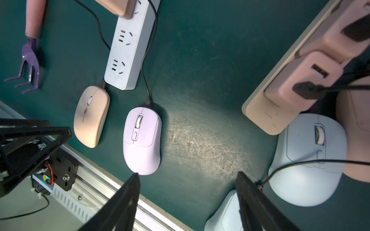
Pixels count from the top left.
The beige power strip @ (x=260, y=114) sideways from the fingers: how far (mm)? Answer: Around 84 millimetres to the right.
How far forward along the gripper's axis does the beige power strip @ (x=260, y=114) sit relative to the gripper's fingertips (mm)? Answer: Estimated 75 millimetres.
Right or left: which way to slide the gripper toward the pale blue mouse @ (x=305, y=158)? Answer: Right!
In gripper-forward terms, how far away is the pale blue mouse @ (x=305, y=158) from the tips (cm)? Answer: It's 4 centimetres.
